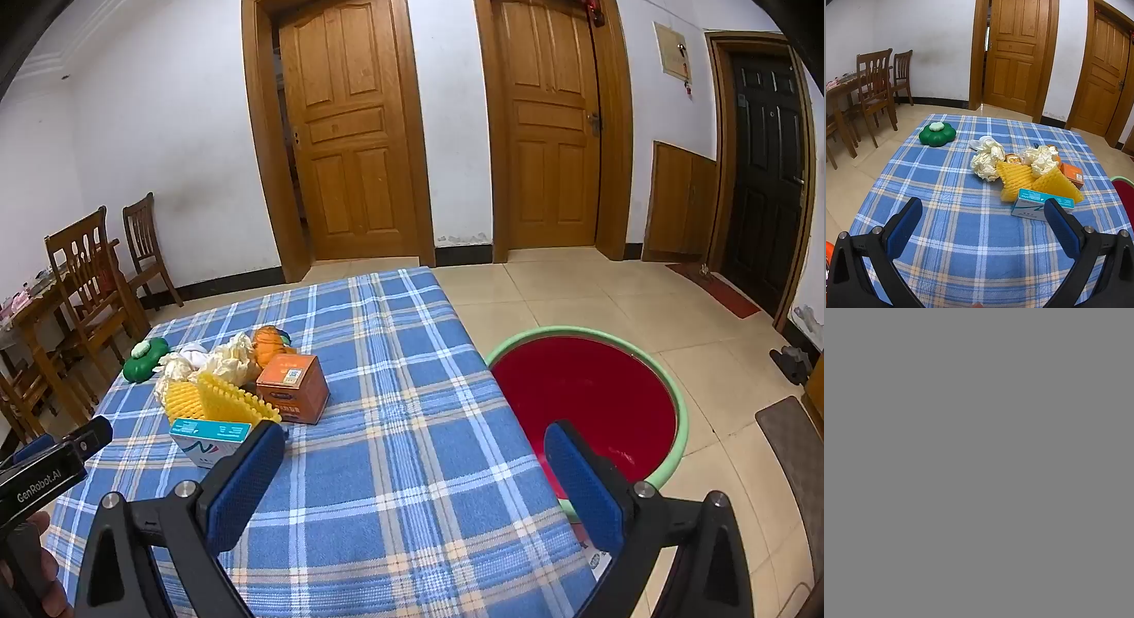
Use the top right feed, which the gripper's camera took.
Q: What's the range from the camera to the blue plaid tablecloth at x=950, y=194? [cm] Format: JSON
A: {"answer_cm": 24.3}
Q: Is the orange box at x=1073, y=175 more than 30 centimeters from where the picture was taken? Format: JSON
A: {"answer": false}
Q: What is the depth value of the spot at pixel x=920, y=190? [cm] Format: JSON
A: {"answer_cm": 24.3}
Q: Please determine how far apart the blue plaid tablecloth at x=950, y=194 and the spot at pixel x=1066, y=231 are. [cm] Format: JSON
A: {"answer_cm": 20.7}
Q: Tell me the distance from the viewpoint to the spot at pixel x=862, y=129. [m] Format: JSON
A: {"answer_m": 1.518}
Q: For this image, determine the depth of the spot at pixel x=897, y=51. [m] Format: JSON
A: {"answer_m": 1.624}
